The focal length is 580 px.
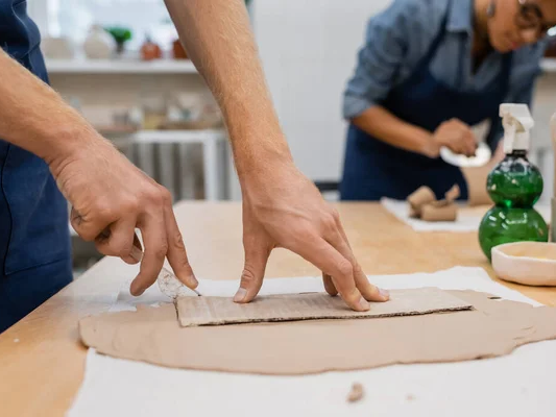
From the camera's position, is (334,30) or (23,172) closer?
(23,172)

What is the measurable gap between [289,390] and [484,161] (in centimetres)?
169

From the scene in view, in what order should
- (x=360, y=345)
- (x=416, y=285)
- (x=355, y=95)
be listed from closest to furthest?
(x=360, y=345), (x=416, y=285), (x=355, y=95)

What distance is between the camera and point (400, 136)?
1837mm

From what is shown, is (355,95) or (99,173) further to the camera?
(355,95)

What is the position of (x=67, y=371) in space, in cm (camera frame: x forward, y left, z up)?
(54, 20, -15)

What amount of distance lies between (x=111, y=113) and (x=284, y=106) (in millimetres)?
950

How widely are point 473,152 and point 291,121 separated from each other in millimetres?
1354

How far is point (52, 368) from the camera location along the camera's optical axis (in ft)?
1.80

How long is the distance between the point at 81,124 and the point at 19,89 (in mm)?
73

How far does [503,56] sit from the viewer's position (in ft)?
6.22

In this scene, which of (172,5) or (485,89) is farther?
(485,89)

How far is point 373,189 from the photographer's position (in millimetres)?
2044

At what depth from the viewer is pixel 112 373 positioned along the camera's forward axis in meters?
0.53

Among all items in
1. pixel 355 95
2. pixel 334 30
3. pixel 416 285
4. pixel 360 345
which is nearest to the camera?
pixel 360 345

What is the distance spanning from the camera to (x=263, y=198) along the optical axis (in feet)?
2.37

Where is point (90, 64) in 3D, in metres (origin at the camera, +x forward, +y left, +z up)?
(2.97, 0.96, 0.74)

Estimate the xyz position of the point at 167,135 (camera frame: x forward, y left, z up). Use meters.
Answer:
(2.89, 0.55, 0.37)

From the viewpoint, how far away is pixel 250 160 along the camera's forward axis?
0.76 metres

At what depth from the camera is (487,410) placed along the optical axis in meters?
0.47

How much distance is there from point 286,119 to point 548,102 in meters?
1.48

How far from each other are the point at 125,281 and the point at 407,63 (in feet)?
4.35

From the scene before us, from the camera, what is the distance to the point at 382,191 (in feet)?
6.68
